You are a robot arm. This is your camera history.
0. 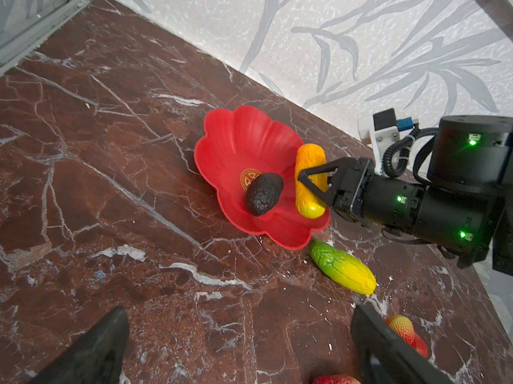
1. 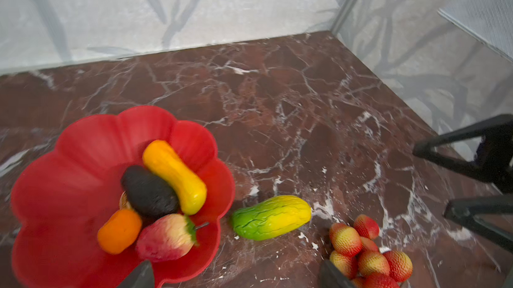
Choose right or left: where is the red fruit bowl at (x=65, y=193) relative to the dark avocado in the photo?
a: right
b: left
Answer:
b: left
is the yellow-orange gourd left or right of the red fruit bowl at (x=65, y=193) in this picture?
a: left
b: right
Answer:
b: right
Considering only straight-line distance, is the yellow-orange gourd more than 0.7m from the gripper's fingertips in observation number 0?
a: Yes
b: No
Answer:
b: No
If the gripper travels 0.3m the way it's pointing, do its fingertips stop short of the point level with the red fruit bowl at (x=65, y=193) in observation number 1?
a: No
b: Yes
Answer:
a: No
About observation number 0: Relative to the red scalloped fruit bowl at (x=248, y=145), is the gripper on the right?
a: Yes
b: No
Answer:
b: No
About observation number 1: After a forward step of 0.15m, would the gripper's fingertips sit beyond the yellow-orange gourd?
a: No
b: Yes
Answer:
a: No
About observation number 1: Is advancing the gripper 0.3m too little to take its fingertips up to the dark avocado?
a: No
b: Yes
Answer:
a: No
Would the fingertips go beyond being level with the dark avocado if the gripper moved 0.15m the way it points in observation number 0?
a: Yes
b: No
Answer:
b: No
